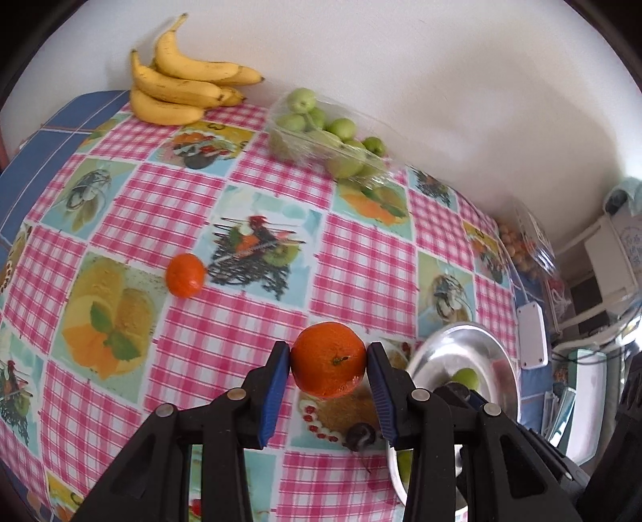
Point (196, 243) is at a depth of eight inches.
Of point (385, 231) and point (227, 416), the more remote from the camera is point (385, 231).
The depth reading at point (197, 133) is eleven inches.
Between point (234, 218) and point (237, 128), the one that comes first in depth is point (234, 218).
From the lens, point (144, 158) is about nine inches away.
